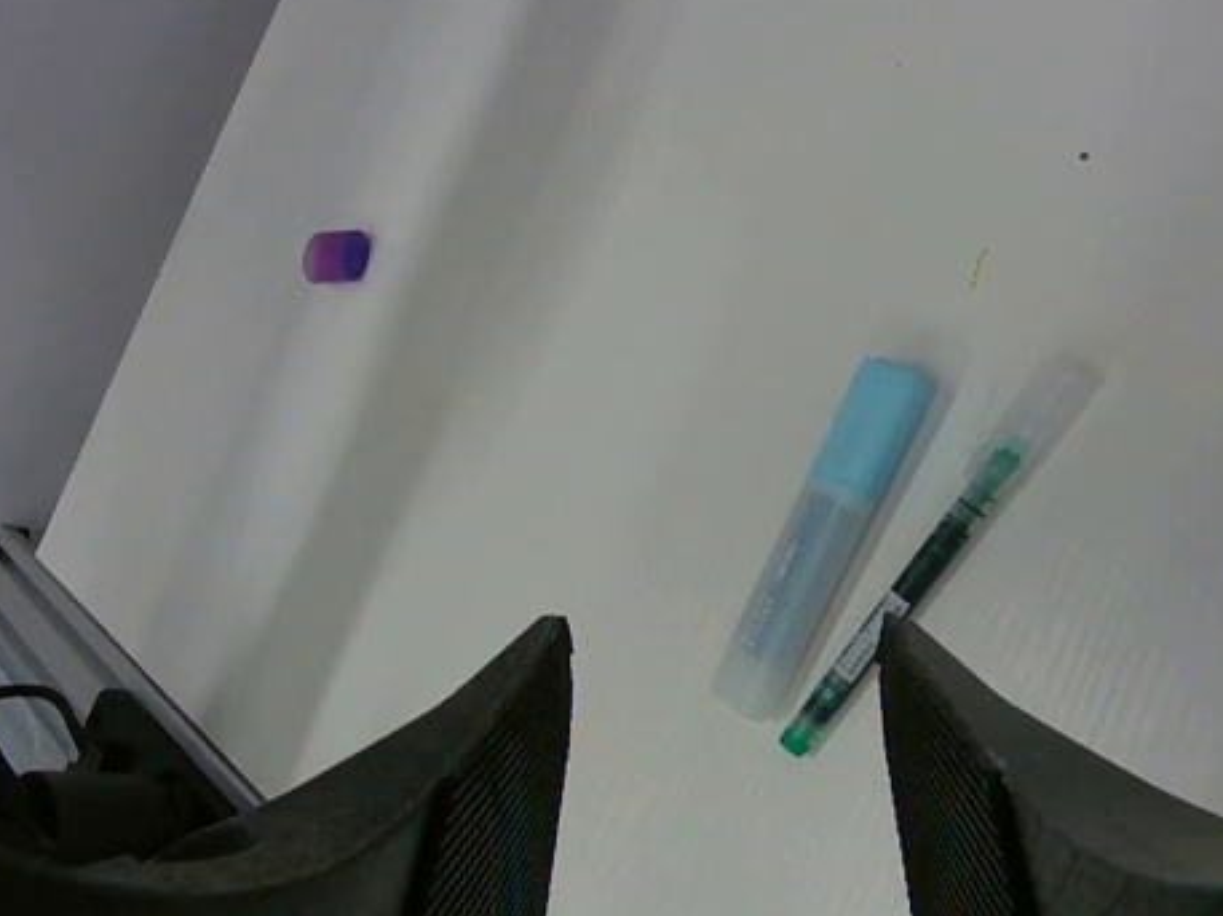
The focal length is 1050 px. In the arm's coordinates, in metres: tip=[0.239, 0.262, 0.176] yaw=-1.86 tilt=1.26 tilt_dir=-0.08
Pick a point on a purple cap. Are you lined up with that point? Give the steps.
Purple cap: at (333, 255)
Spot straight below the gripper: (1059, 741)
Error right in the picture: about -0.318 m
Error up in the picture: about 0.249 m
Picture right, in the arm's axes = (cos(yaw), sin(yaw)) = (cos(-1.86), sin(-1.86)) = (-0.285, -0.958)
Picture up, in the arm's axes = (-sin(yaw), cos(yaw)) = (0.958, -0.285)
Move = error right * picture right + error up * picture up = -0.318 * (-0.285, -0.958) + 0.249 * (0.958, -0.285) = (0.329, 0.234) m
Goal = tip + move = (0.239, 0.262) + (0.329, 0.234) = (0.568, 0.496) m
Length of the move = sqrt(0.329^2 + 0.234^2) = 0.404 m
Lined up (within 0.02 m)? 0.404 >= 0.02, so no
